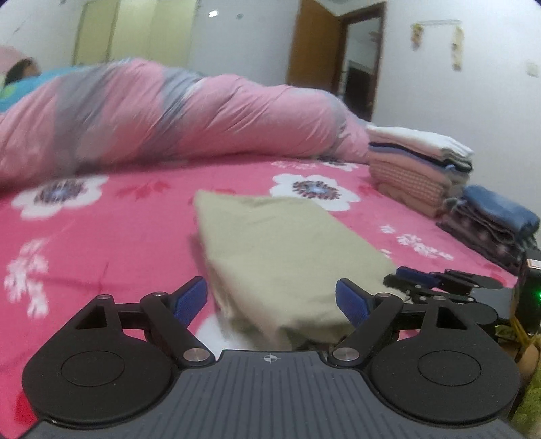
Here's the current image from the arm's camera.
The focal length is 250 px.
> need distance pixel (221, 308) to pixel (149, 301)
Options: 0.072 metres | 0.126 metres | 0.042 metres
0.126 metres
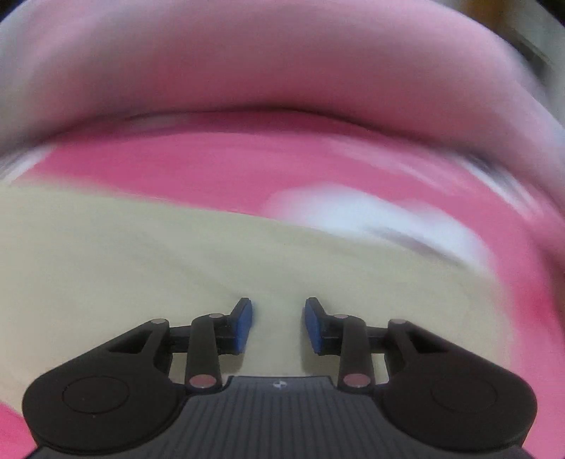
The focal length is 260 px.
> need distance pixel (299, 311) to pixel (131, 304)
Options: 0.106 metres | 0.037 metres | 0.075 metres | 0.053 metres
0.106 metres
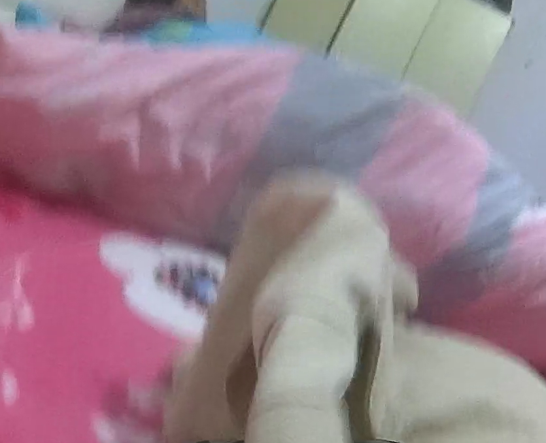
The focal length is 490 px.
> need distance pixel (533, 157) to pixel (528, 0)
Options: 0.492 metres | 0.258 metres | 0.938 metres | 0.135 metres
0.938 metres
